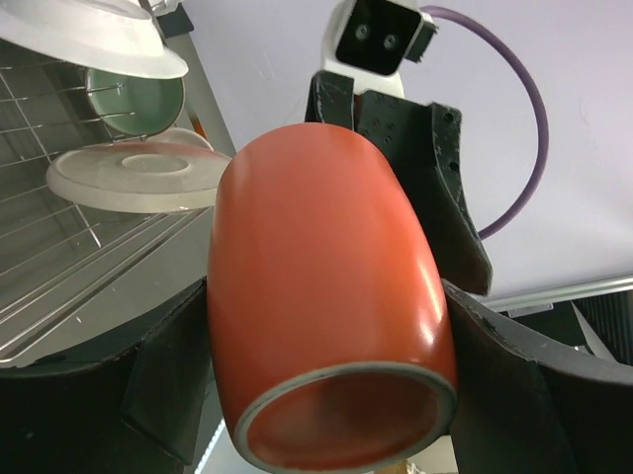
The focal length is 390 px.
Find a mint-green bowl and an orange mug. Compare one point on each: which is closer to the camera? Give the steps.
Mint-green bowl: pixel (136, 106), depth ≈ 50.8 cm
Orange mug: pixel (332, 353), depth ≈ 8.3 cm
Compare the depths: 8.3 < 50.8
Answer: orange mug
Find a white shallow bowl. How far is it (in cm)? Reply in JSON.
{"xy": [109, 35], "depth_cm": 36.3}
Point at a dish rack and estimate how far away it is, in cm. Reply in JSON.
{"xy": [64, 251], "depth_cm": 43.5}
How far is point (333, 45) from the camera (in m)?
0.232
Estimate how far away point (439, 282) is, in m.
0.112
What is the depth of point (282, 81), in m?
0.865
